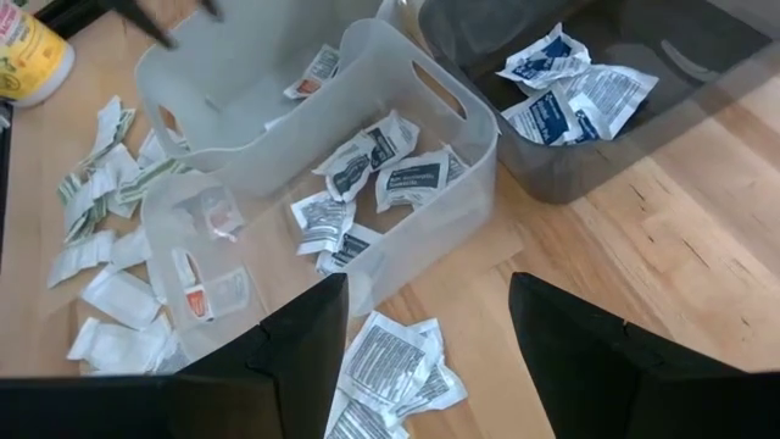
Q1. gripper-frame offset to the loose packet located at [390, 367], in millimetres?
A1. The fingertips need to go 15 mm left, 106 mm down and 93 mm forward.

